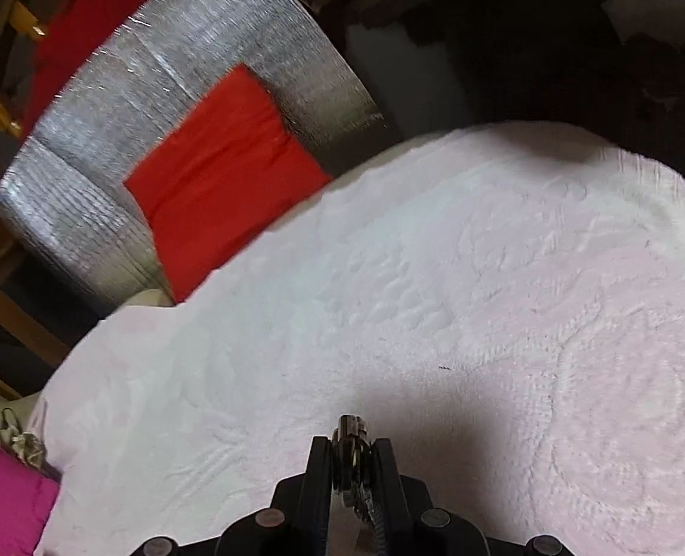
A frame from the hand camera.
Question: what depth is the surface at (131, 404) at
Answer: Around 17.3 inches.

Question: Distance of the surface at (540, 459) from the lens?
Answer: Approximately 5.3 inches.

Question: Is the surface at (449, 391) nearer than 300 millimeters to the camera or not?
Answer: Yes

